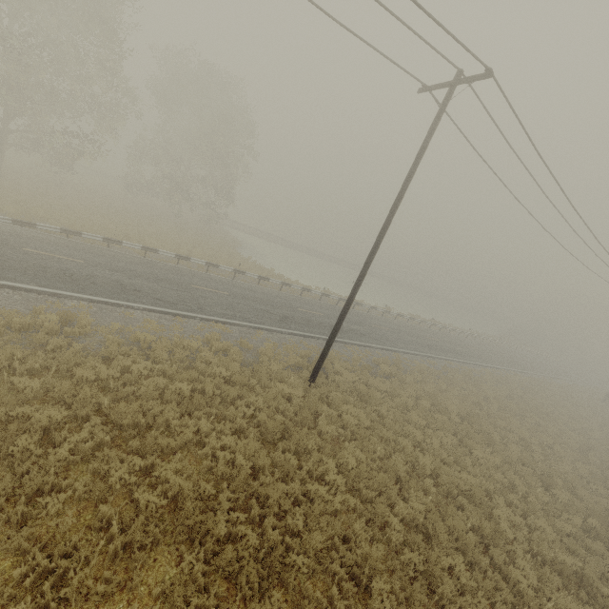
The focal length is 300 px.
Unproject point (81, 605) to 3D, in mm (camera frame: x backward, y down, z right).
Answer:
(-4660, 4609, -3415)

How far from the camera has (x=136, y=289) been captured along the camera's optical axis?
47.2 ft

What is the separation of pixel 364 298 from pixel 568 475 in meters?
28.8

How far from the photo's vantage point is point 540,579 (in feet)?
26.8

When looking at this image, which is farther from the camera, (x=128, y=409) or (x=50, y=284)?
(x=50, y=284)

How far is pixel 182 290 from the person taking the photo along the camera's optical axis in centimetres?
1638

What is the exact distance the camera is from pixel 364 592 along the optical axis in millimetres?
6438

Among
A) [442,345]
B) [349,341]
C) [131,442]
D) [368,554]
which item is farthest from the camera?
[442,345]

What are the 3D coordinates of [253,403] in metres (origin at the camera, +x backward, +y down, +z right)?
(-10.30, 3.37, -1.72)

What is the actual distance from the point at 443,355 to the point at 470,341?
14.6 meters

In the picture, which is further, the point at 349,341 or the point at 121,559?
the point at 349,341

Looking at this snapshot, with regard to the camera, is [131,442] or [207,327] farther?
[207,327]

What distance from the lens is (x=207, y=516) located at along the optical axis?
635cm

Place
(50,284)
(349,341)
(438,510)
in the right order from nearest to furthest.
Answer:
(438,510), (50,284), (349,341)

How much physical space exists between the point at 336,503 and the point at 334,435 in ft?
10.8

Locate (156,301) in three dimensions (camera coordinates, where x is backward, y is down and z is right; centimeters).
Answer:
(-1421, -16, -691)

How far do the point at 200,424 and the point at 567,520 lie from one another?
46.0 feet

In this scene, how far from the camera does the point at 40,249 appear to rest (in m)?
14.2

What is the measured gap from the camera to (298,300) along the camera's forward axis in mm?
23938

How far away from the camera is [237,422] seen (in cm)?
922

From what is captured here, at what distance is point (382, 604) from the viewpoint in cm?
598
